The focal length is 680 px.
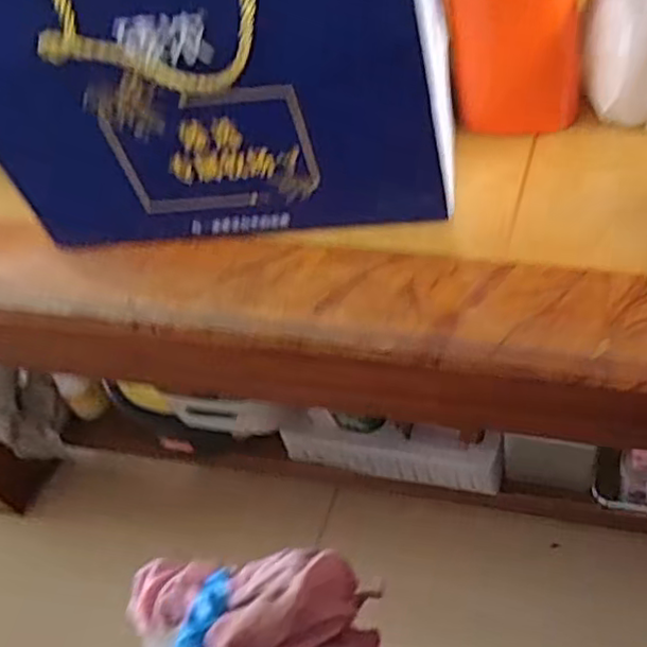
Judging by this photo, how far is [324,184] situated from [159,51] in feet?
0.407

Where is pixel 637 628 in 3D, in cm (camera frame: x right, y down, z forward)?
(35.5, 34.5, 71.4)

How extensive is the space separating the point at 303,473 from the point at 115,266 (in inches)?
15.13

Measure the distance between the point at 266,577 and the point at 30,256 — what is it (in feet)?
1.006

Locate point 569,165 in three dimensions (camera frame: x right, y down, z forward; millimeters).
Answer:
(193, -123, 496)

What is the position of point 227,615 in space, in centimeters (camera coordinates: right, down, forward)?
(-4.3, 15.4, 39.4)

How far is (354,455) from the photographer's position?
762mm

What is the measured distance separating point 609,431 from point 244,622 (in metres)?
0.263

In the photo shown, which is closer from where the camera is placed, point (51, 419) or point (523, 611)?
point (523, 611)

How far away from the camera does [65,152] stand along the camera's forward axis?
50.1 cm

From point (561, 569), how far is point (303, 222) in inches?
20.71

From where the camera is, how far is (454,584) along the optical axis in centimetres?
79.0

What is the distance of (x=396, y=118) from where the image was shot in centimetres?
44.1

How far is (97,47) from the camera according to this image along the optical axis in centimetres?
42.2

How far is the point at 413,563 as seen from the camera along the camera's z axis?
2.672 feet

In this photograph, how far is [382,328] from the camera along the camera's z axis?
437mm

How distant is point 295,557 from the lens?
1.388 ft

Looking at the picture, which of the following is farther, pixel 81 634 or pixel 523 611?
pixel 81 634

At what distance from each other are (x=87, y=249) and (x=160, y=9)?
204 mm

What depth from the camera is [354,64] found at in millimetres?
420
